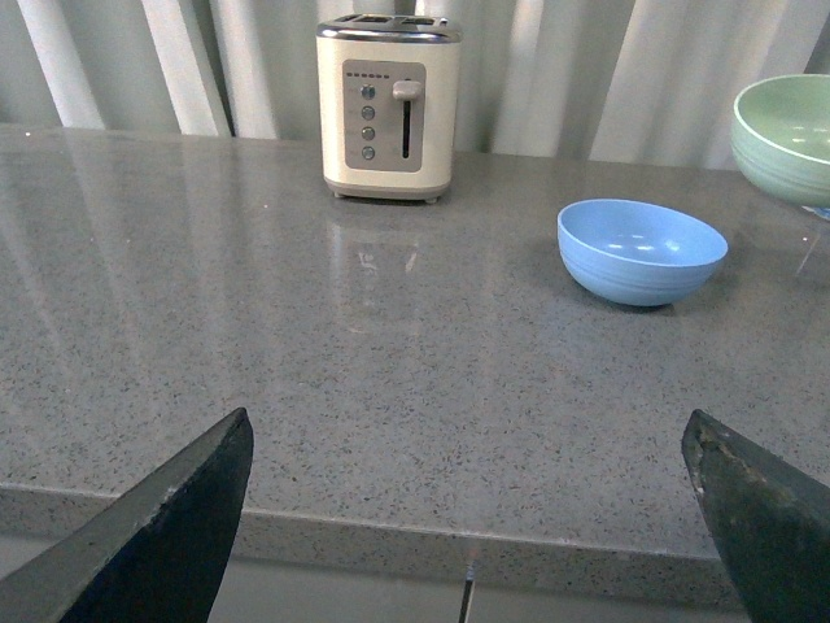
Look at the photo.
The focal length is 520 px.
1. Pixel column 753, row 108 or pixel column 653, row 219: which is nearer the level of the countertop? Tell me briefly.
It's pixel column 653, row 219.
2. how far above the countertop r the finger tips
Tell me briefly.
The tips are 14.3 cm up.
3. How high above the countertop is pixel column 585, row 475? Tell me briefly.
Its height is 0.0 cm.
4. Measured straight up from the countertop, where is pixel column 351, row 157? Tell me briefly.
It's 6.2 cm up.
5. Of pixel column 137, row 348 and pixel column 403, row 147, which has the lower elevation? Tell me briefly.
Pixel column 137, row 348 is lower.
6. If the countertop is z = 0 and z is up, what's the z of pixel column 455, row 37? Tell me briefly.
It's 17.9 cm up.
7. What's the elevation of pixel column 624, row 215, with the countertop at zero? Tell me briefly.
Its height is 4.6 cm.
